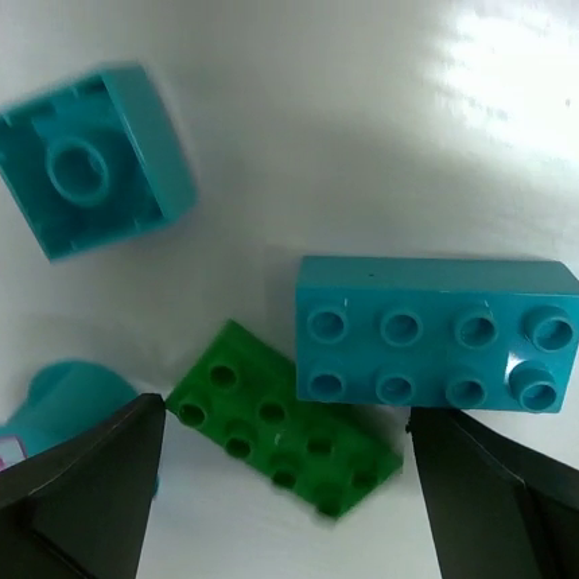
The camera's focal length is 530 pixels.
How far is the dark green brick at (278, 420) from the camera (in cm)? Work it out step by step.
Actual size: about 6.3 cm
Edges: (195, 362), (374, 489)
Apparent size = sqrt((374 - 195)^2 + (489 - 362)^2) = 219 px
Depth = focal length * actual size / apparent size = 530 * 6.3 / 219 = 15.2 cm
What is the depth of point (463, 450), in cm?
10.8
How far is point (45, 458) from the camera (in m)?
0.097
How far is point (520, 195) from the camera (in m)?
0.120
